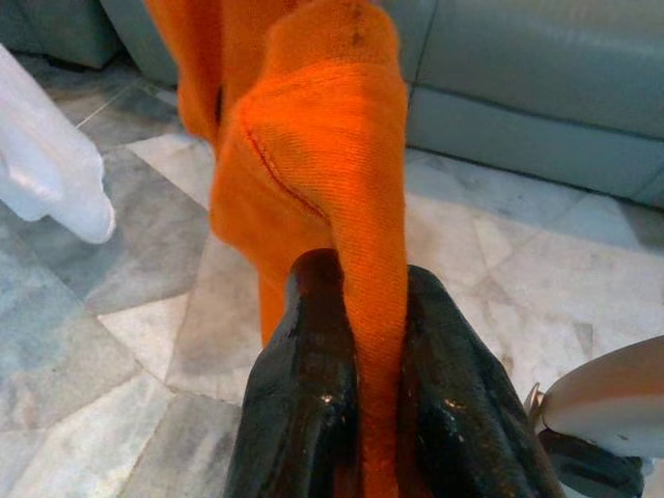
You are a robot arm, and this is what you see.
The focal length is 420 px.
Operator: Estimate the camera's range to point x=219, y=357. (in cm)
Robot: 73.3 centimetres
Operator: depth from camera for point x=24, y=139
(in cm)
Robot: 59.6 centimetres
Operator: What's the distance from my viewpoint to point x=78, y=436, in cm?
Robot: 65.1 centimetres
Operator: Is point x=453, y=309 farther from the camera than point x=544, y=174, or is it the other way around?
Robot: Point x=544, y=174
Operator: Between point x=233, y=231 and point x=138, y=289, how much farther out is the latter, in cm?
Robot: 66.5 centimetres
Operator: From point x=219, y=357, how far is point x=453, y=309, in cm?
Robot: 72.5 centimetres
